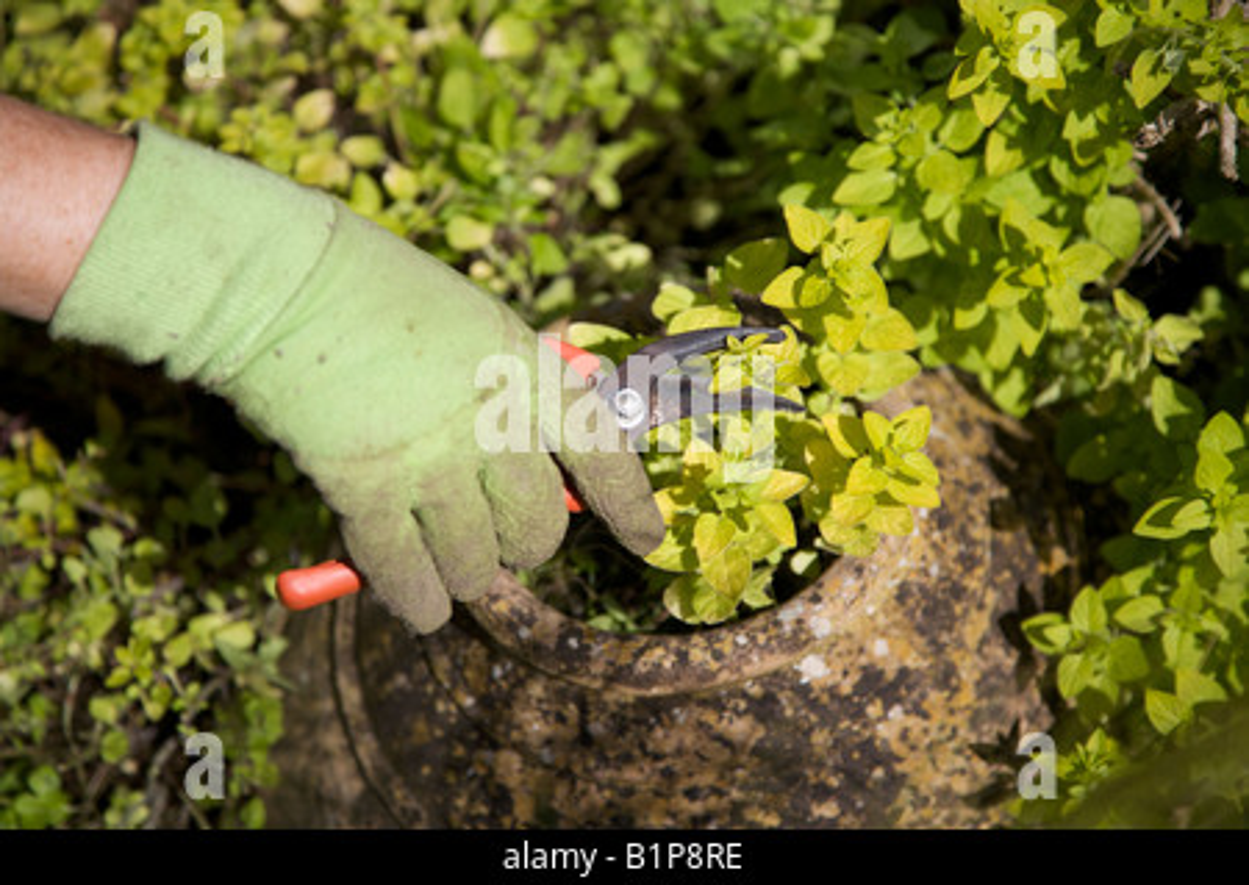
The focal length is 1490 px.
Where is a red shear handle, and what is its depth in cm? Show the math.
Pixel: (348, 578)
Edge pixels: (290, 608), (598, 370)
Span in pixels = sqrt((598 - 290)^2 + (608 - 370)^2) = 389 px
Physical span ≈ 13.4 cm
Distance from the camera = focal length * physical span / span in pixels = 1490 * 13.4 / 389 = 51.3 cm
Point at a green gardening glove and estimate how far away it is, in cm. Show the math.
Pixel: (342, 370)
Edge pixels: (120, 192), (642, 553)
Span in pixels = sqrt((642 - 120)^2 + (553 - 192)^2) = 635 px
Physical span ≈ 21.0 cm
Distance from the camera = focal length * physical span / span in pixels = 1490 * 21.0 / 635 = 49.3 cm
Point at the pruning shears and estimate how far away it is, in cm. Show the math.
Pixel: (628, 406)
Edge pixels: (278, 595), (772, 328)
Span in pixels = sqrt((772 - 278)^2 + (595 - 328)^2) = 562 px
Physical span ≈ 19.4 cm
Distance from the camera = focal length * physical span / span in pixels = 1490 * 19.4 / 562 = 51.4 cm
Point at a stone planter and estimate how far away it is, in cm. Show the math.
Pixel: (709, 694)
Edge pixels: (276, 794), (1064, 572)
Span in pixels = sqrt((1064 - 276)^2 + (794 - 572)^2) = 819 px
Physical span ≈ 30.4 cm
Distance from the camera = focal length * physical span / span in pixels = 1490 * 30.4 / 819 = 55.3 cm
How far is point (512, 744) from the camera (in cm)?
55.8
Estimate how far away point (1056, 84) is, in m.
0.519
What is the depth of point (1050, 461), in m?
0.612
